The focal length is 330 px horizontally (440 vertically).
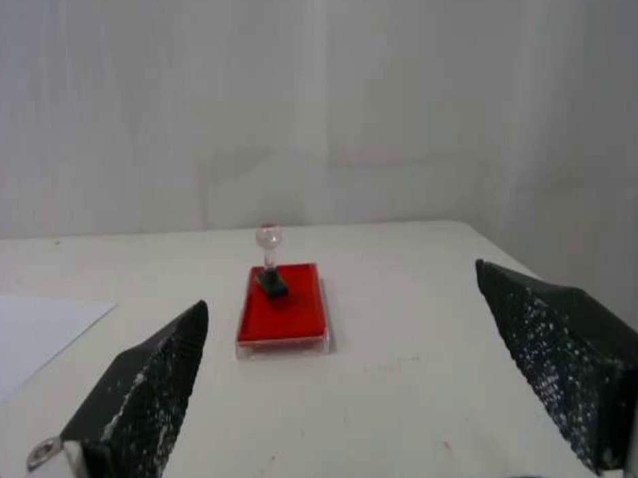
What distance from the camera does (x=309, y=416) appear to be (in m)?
0.260

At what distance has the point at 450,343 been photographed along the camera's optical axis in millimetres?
331

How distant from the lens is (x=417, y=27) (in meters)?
0.551

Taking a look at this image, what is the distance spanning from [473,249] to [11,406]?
1.828 ft

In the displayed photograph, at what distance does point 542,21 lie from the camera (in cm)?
55.6

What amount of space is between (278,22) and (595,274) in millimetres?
701

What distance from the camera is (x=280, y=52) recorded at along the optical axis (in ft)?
1.790

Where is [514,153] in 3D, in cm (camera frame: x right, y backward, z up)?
(36.1, -60.5, 11.9)

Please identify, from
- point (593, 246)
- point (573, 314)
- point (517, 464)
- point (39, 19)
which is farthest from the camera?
point (593, 246)

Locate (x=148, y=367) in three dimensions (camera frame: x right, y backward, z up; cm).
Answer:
(-4.3, -8.3, -2.4)

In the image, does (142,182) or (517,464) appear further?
(142,182)

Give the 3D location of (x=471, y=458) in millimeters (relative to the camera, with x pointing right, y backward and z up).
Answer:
(107, -229, -115)

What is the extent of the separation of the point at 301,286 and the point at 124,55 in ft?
1.351

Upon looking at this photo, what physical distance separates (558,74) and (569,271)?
0.945ft

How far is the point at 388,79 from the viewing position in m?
0.568

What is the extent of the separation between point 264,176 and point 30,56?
0.388m

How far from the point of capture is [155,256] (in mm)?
510

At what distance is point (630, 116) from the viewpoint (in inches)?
22.89

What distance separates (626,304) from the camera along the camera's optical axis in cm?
63.9

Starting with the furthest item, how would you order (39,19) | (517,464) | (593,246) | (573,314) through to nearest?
(593,246) > (39,19) > (517,464) > (573,314)

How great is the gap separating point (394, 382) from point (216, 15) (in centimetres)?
49.1

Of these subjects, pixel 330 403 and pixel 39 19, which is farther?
pixel 39 19

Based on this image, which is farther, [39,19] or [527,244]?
[527,244]
